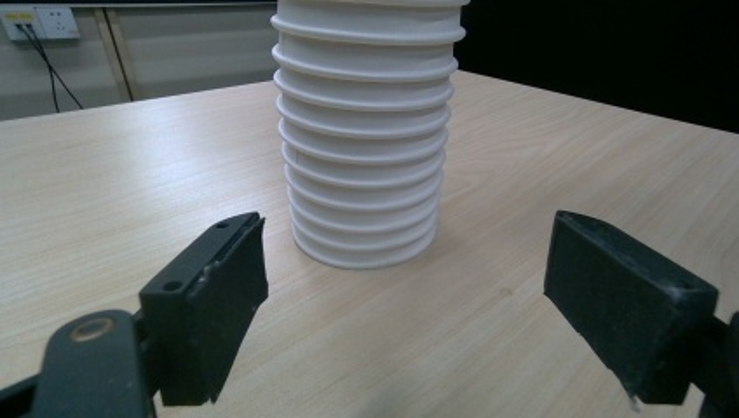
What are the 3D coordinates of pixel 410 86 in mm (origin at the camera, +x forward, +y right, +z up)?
(155, 17, 51)

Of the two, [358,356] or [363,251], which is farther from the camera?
[363,251]

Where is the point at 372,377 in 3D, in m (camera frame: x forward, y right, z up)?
(0.146, 0.001, -0.065)

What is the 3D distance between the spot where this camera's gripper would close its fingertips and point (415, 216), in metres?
0.08

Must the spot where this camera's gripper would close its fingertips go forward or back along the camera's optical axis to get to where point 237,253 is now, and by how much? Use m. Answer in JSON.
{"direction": "back", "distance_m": 0.030}

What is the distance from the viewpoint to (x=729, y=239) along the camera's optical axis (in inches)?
9.04

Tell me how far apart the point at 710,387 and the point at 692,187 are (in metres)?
0.30

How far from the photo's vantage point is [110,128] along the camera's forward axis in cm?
36.1

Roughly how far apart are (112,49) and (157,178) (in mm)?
1325

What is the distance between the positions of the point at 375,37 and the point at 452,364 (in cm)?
13.1

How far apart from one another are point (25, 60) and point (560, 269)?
5.189ft

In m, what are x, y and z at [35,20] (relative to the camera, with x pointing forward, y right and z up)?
(1.109, -0.984, 0.558)

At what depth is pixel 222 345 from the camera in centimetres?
7.7

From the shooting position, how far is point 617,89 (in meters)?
0.68

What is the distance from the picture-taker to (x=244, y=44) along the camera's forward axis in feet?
5.05

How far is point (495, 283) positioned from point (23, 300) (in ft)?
0.74

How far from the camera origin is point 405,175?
6.96 inches

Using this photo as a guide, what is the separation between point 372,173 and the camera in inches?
6.73

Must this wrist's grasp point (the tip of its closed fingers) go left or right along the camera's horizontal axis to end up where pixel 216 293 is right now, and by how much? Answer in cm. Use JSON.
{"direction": "left", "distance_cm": 4.0}

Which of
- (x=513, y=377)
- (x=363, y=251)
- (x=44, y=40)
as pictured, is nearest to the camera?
(x=513, y=377)

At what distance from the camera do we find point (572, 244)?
86 mm

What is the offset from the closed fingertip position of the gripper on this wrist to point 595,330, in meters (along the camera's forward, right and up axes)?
(-0.034, 0.038, -0.018)

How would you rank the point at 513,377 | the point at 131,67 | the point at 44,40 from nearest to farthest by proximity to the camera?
the point at 513,377 → the point at 44,40 → the point at 131,67

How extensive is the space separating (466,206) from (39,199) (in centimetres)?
28.5

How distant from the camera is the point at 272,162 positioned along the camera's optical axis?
0.31 meters

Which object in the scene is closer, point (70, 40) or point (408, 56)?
point (408, 56)

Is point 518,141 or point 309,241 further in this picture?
point 518,141
